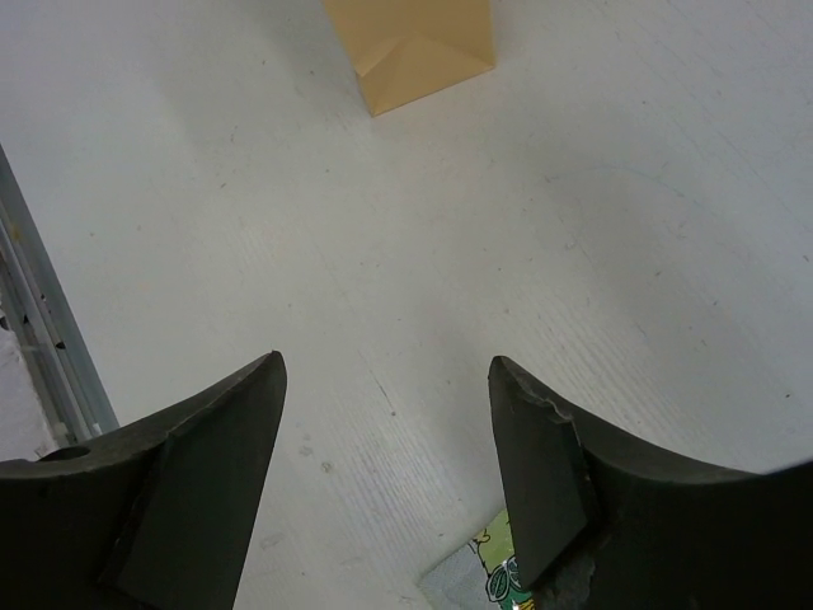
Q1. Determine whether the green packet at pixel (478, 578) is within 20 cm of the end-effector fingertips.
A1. Yep

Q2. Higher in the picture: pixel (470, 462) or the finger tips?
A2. The finger tips

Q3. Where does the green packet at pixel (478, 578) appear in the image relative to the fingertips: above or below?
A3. Below

